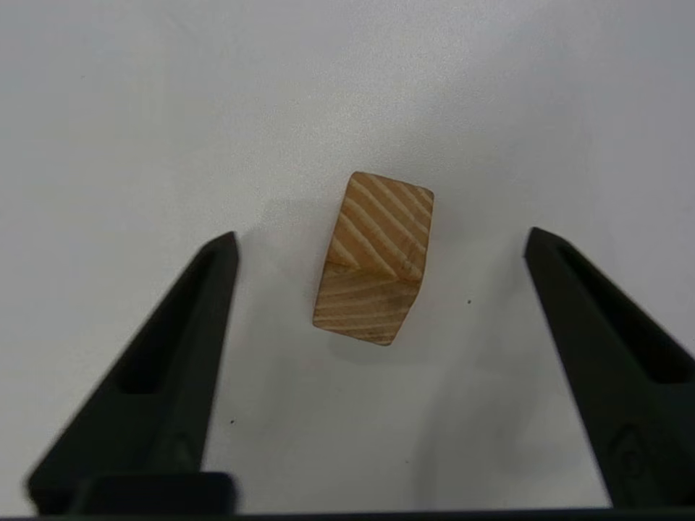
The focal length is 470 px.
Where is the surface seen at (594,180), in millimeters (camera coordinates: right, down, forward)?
(72, -23, 134)

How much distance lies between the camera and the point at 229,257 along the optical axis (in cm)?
11.3

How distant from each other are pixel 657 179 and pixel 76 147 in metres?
0.169

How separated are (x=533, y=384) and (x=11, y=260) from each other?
0.535 feet

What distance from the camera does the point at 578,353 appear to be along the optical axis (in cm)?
9.5

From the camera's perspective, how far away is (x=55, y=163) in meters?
0.138

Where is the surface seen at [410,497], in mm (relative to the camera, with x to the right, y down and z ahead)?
(20, 75, 146)

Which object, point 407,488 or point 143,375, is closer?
point 143,375

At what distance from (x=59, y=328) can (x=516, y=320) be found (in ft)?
0.456

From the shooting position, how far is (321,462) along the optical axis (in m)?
0.146

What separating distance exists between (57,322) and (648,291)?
0.179 metres

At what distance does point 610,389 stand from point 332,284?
0.220 feet

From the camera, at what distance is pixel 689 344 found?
0.454 ft

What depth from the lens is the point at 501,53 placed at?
0.430ft

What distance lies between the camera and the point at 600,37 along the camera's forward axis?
0.426 ft

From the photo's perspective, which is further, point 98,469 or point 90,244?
point 90,244

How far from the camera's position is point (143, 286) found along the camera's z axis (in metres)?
0.141

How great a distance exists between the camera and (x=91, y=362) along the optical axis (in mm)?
144

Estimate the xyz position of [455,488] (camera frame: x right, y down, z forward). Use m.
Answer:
(0.034, 0.072, 0.145)

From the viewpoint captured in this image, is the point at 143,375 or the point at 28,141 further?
the point at 28,141

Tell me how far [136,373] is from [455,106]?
0.106 meters
